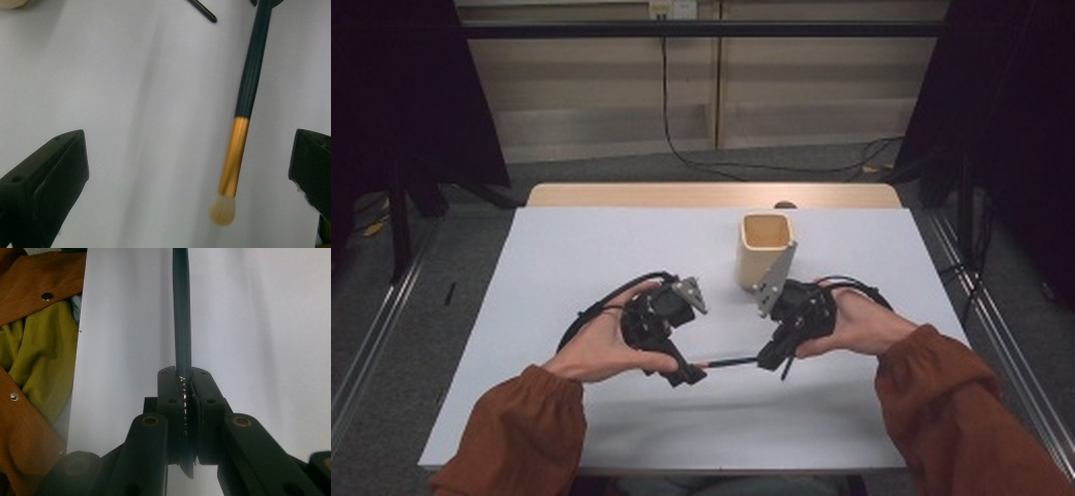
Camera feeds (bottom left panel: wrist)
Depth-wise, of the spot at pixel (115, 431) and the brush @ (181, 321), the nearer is the brush @ (181, 321).
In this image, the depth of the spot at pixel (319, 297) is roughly 7.0in.
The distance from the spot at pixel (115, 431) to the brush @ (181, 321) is 5.2in.
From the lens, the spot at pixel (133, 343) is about 7.9in away.
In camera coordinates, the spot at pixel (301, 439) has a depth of 6.5in.
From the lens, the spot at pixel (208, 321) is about 7.5in away.
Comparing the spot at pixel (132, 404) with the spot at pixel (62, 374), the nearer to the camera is the spot at pixel (132, 404).
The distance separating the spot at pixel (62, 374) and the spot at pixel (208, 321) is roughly 7.5in.
